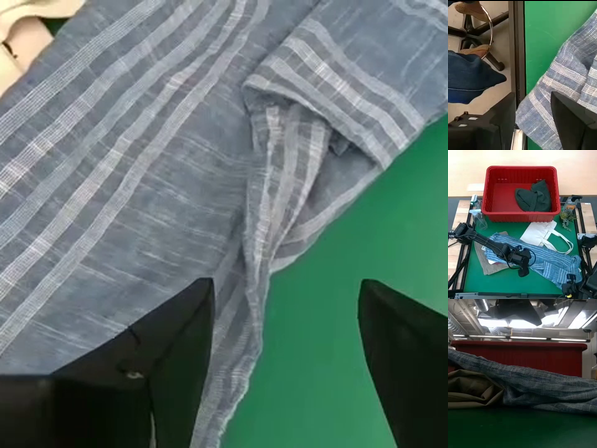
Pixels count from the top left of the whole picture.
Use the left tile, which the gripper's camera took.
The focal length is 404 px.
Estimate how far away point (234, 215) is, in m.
0.240
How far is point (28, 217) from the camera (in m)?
0.213
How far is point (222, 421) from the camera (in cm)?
21.2
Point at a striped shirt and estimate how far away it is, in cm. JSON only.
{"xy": [111, 187], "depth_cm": 22.9}
